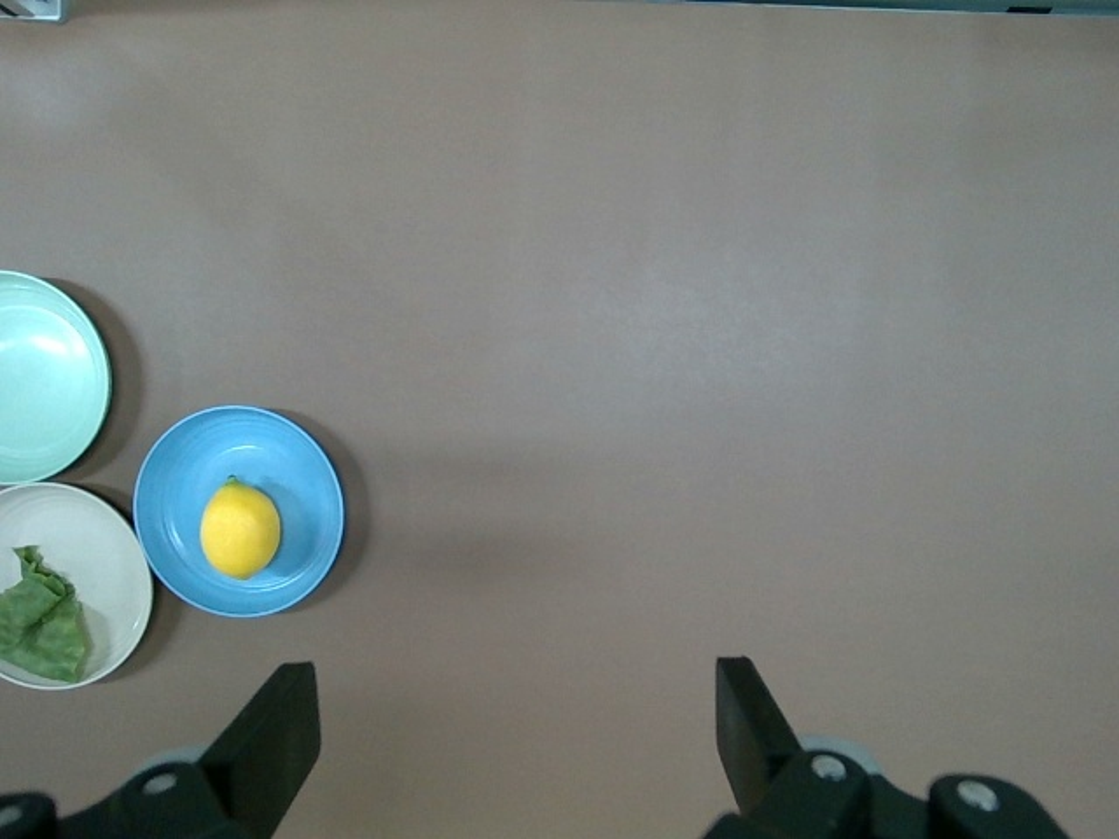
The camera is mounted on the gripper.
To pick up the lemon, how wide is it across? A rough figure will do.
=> The real width of the lemon is roughly 7 centimeters.
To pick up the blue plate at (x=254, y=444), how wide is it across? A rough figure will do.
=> The real width of the blue plate at (x=254, y=444) is roughly 20 centimeters.
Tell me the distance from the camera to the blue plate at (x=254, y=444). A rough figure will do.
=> From where the picture was taken, the blue plate at (x=254, y=444) is about 64 centimeters away.
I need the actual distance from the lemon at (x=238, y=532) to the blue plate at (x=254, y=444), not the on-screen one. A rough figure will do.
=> Measured in 3D, the distance from the lemon at (x=238, y=532) to the blue plate at (x=254, y=444) is 9 centimeters.
